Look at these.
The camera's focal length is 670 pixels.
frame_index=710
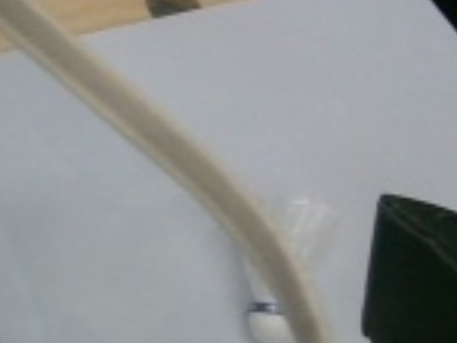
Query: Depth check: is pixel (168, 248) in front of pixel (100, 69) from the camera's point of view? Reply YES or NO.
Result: NO
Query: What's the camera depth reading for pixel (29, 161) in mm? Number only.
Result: 373
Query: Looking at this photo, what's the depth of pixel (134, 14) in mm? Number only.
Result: 504
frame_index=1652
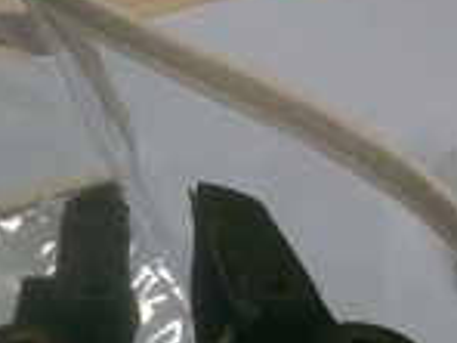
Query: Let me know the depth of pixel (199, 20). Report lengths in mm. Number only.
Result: 427
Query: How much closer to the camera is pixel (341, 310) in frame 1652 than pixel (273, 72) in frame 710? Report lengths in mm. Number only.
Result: 142
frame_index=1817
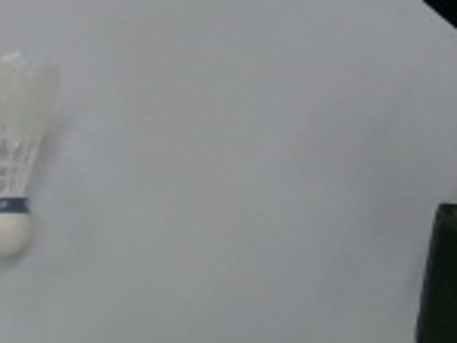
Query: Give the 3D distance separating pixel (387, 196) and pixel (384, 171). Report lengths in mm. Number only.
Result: 16
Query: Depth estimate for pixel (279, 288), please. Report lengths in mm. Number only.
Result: 339
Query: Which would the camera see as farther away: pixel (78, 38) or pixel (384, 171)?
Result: pixel (384, 171)
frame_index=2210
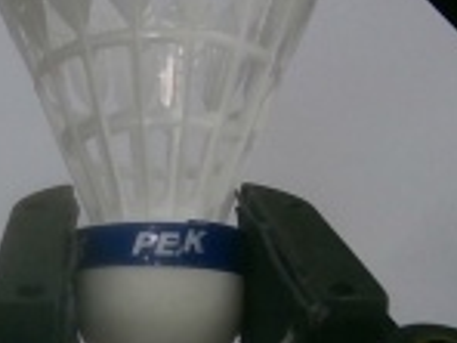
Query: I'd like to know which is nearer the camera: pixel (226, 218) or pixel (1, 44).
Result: pixel (226, 218)
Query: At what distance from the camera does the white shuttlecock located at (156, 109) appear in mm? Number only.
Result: 92
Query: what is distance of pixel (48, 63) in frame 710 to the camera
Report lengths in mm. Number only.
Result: 151
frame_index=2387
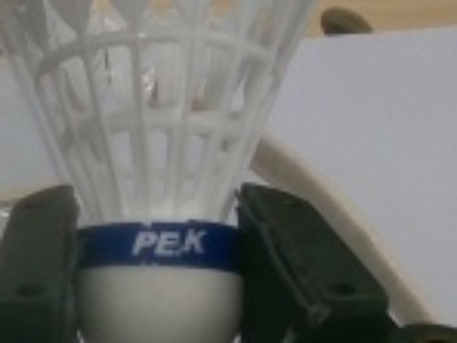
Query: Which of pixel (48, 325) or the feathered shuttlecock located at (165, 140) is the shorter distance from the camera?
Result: pixel (48, 325)
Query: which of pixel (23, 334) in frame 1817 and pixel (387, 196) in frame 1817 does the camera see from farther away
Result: pixel (387, 196) in frame 1817
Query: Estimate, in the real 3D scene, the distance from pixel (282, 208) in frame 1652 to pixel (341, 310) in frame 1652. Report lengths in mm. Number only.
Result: 62
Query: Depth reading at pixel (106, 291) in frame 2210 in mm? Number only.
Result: 90
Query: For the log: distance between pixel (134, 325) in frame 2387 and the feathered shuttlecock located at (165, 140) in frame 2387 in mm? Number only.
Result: 26
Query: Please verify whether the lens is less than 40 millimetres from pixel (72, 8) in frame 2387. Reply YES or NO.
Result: NO
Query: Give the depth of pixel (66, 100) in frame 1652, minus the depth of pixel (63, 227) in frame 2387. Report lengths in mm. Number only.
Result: 275
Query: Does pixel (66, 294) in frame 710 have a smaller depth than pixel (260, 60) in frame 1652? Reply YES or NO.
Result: YES
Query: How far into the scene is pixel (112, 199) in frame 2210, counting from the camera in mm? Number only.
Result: 94
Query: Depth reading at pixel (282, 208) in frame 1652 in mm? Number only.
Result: 385
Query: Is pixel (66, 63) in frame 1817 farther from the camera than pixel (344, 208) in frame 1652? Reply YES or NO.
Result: NO
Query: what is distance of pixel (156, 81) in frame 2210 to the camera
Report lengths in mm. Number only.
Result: 92
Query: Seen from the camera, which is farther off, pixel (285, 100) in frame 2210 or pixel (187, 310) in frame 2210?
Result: pixel (285, 100) in frame 2210
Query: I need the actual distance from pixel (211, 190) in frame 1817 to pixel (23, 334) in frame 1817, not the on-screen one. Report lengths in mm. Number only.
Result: 126
